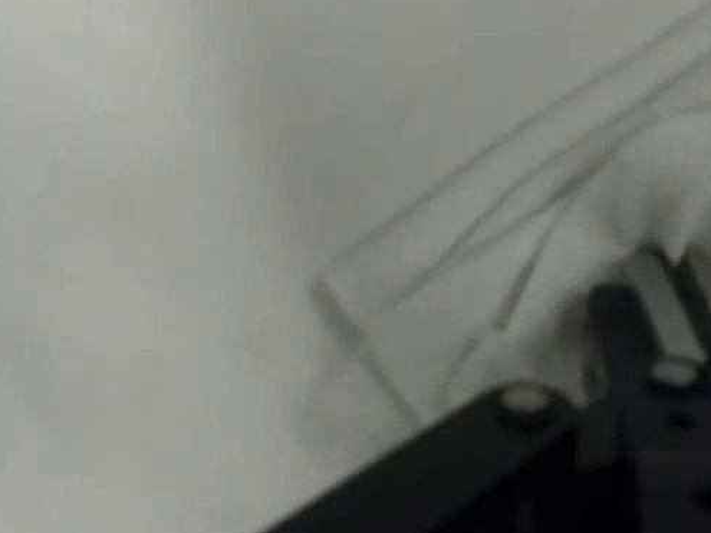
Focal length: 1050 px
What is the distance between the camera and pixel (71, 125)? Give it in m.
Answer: 0.188 metres or so.
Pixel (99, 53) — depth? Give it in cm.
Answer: Pixel (99, 53) sits about 18.3 centimetres away.
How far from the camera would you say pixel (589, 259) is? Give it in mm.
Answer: Looks like 170 millimetres.
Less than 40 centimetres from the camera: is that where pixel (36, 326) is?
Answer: yes
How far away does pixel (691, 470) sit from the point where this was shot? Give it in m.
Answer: 0.101 metres or so.
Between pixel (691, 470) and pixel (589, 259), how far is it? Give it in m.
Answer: The distance is about 0.072 metres.
